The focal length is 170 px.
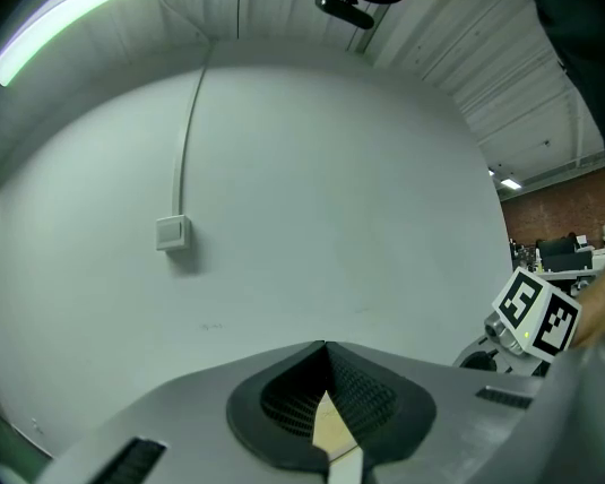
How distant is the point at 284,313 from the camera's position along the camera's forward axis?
1.502 feet

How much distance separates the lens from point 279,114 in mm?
582

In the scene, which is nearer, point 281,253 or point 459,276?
point 281,253

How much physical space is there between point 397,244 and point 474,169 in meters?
1.035

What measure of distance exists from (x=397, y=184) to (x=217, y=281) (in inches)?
28.53

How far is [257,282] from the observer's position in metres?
0.463

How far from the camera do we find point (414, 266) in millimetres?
563

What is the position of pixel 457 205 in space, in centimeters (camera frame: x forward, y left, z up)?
(68.6, -81.0, 21.8)

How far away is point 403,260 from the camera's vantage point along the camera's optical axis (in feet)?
1.831

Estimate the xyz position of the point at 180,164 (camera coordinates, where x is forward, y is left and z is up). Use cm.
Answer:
(48.2, 39.5, 25.2)

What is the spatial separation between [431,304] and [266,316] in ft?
2.097

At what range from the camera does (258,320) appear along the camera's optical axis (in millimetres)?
443

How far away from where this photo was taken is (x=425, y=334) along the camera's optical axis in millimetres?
522

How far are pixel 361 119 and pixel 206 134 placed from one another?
0.625 metres

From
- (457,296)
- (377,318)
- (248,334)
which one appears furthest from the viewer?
(457,296)

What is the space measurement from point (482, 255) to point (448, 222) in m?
0.389

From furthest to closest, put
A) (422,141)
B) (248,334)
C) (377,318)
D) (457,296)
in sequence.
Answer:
(422,141), (457,296), (377,318), (248,334)

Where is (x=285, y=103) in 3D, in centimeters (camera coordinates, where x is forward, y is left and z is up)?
(59.9, 8.2, 55.8)

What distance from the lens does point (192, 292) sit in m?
0.427

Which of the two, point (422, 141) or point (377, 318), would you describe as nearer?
point (377, 318)

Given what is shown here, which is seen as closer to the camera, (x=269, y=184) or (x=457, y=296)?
(x=269, y=184)

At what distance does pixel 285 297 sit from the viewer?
467 mm

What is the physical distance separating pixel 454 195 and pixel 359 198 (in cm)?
62.4
